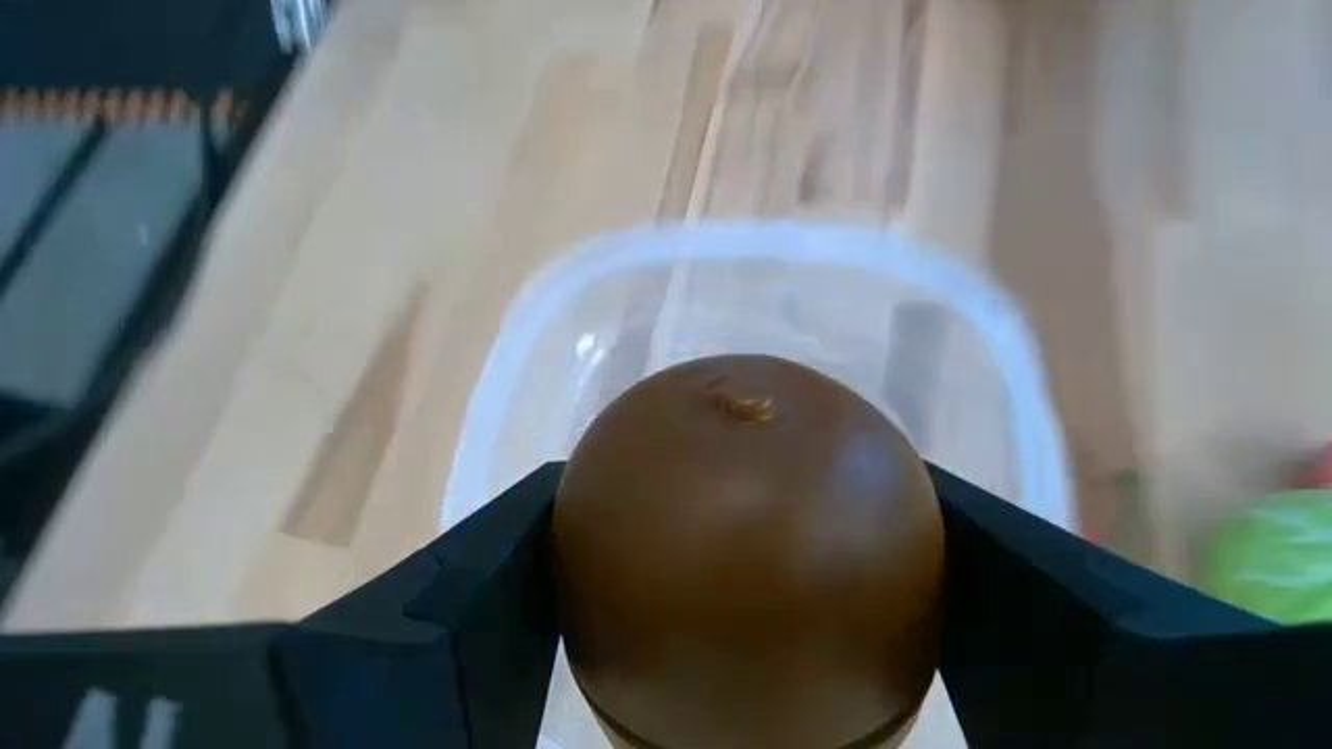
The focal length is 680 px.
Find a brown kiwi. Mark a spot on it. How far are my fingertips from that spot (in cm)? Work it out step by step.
Where the fingertips would meet: pixel (742, 492), depth ≈ 10.9 cm
Brown kiwi: pixel (752, 523), depth ≈ 7.1 cm
Ahead = object depth - fingertip depth = 7.1 - 10.9 = -3.8 cm
Right of the fingertips ≈ -0.3 cm
Down from the fingertips ≈ -0.3 cm
Total distance = √(ahead² + right² + down²) = √((-3.8)² + (-0.3)² + (-0.3)²) = 3.8 cm
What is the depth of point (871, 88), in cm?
28.7
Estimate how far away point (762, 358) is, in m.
0.090
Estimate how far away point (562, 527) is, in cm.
8.1
